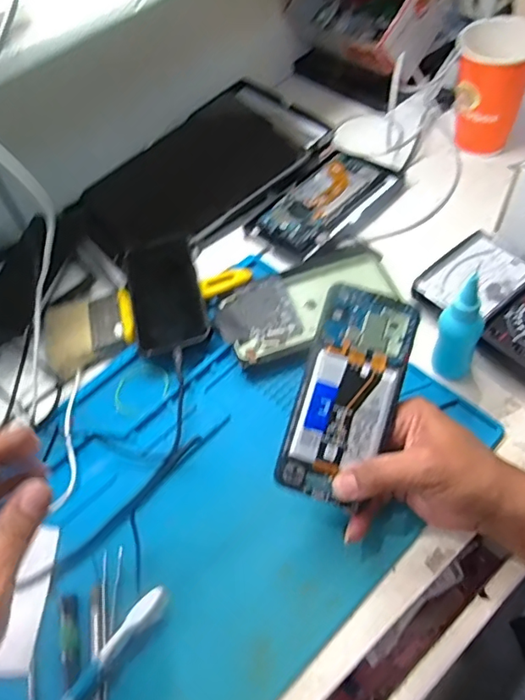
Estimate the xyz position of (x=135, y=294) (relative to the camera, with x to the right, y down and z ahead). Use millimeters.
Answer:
(-132, -57, 553)

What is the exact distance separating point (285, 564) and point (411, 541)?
10.1 centimetres

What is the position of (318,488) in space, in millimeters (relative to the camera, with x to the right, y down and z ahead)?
(41, 102, 392)

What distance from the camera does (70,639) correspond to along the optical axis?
0.403 m

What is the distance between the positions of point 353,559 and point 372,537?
0.023m

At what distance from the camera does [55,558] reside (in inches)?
17.38

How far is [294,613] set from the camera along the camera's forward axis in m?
0.409

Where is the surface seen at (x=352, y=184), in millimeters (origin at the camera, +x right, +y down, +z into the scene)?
(107, -197, 634)

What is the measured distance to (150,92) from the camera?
751 millimetres

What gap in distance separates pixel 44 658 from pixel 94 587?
0.058 metres

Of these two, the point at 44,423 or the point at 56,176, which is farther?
the point at 56,176

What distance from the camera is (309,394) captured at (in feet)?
1.315

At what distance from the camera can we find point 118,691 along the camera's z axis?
0.380 m

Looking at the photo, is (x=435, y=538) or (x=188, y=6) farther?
(x=188, y=6)

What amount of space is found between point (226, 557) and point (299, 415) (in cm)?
13.2

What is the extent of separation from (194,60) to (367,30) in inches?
9.57

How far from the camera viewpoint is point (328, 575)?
41.7 cm

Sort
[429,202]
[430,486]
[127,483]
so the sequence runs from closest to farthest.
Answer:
[430,486]
[127,483]
[429,202]

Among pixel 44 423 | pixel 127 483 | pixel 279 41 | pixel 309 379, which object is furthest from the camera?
pixel 279 41

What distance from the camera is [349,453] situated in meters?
0.393

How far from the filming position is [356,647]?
391mm

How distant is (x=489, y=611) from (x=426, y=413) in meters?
0.158

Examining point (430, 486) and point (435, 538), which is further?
point (435, 538)
